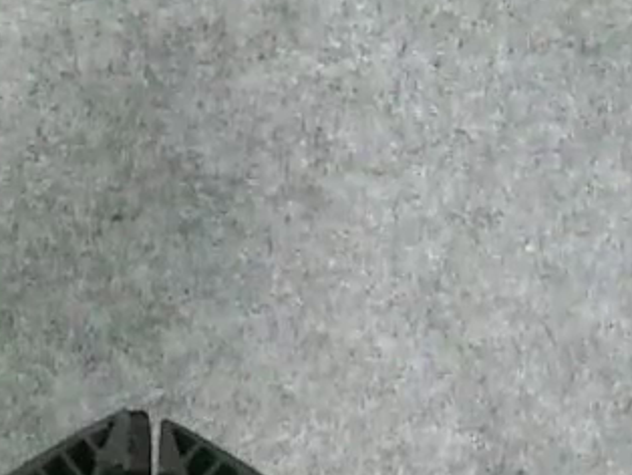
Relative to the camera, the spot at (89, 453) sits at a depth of 12.1 centimetres.
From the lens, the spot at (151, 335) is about 28.9 centimetres away.
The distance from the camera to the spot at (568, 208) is 38.5 centimetres.
